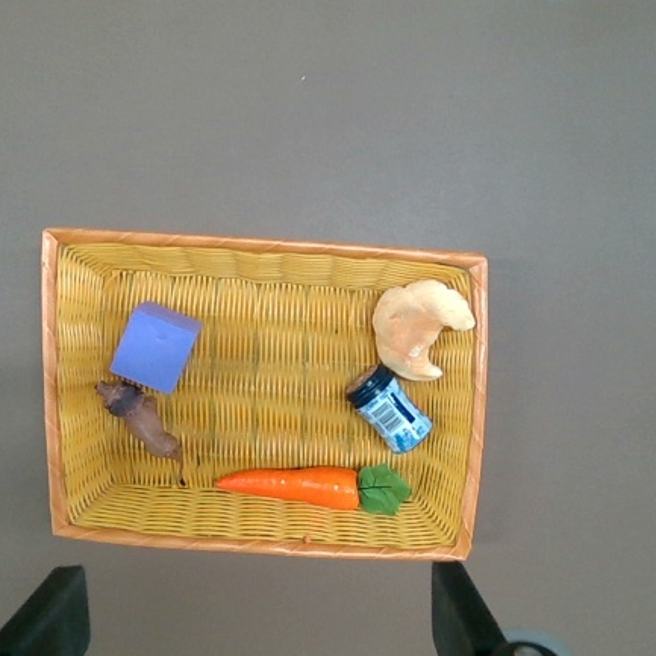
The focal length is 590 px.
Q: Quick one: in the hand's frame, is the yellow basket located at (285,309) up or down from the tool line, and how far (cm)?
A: Up: 5.9 centimetres.
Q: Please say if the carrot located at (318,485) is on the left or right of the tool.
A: Right.
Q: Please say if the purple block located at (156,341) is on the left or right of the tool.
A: Left.
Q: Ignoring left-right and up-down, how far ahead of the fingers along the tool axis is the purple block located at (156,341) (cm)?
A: 36.3 centimetres.
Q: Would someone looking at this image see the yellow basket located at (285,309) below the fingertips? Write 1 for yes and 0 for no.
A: 0.
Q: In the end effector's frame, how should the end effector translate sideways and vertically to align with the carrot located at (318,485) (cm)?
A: Right: 3.2 centimetres / down: 11.0 centimetres.
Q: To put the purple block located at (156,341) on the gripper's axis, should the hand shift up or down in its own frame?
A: Up.
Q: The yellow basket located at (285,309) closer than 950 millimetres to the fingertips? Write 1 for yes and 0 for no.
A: 1
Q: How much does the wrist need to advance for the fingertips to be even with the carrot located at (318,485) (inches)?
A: 15.6 inches.
